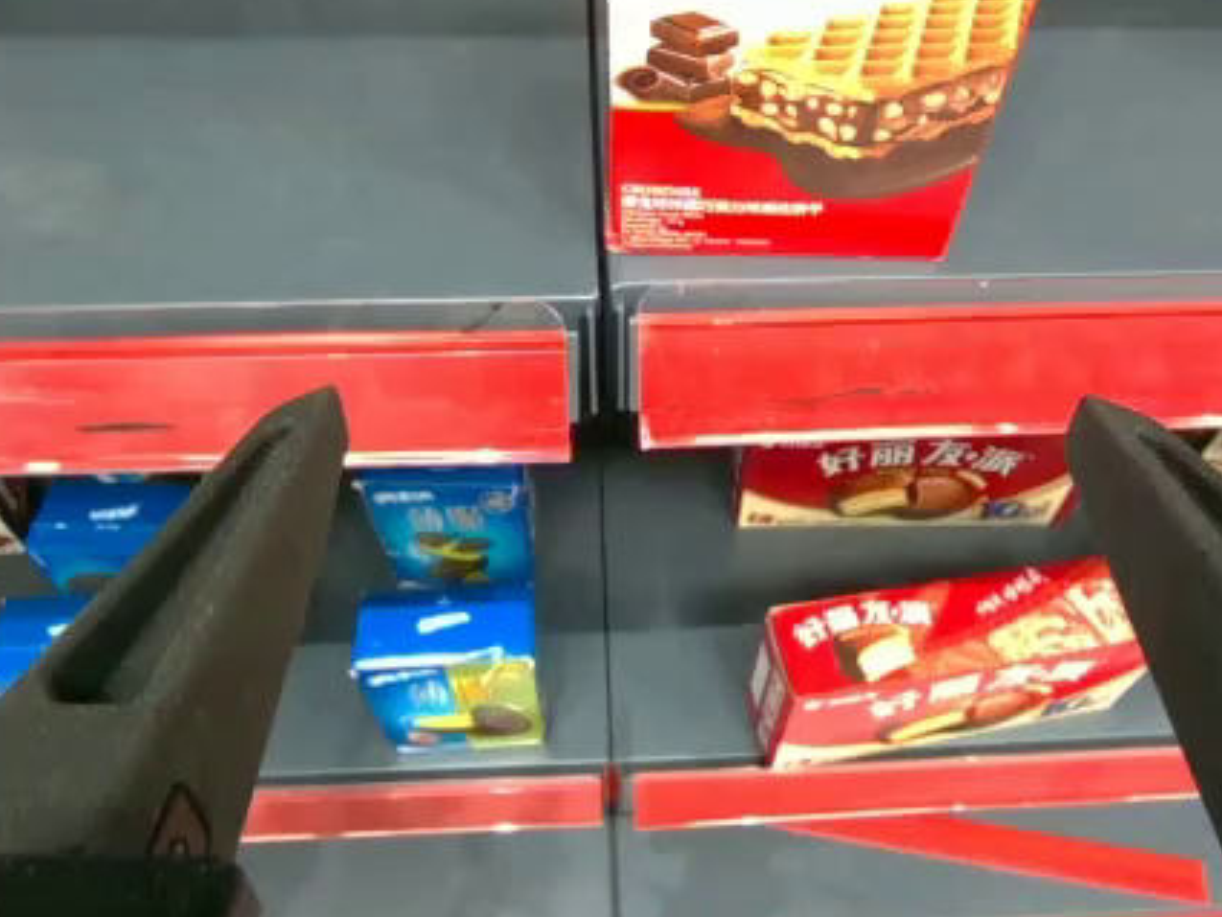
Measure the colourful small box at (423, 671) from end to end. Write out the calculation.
Physical span: about 9.5 cm
Edge pixels: (355, 675), (533, 665)
Apparent span = sqrt((533 - 355)^2 + (675 - 665)^2) = 178 px
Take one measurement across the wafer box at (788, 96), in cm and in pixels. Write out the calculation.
Physical span: about 9.6 cm
Edge pixels: (611, 96), (1004, 96)
Apparent span = 1004 - 611 = 393 px
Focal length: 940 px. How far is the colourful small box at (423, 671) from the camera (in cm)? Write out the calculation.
Depth = focal length * physical span / apparent span = 940 * 9.5 / 178 = 50.2 cm
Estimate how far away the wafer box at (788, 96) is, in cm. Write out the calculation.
Depth = focal length * physical span / apparent span = 940 * 9.6 / 393 = 23.0 cm
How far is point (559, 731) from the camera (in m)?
0.600
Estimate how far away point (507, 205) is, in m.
0.286
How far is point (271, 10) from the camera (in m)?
0.348
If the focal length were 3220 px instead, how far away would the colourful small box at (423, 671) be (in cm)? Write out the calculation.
Depth = focal length * physical span / apparent span = 3220 * 9.5 / 178 = 171.9 cm
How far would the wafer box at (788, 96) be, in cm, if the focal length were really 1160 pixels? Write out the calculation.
Depth = focal length * physical span / apparent span = 1160 * 9.6 / 393 = 28.3 cm
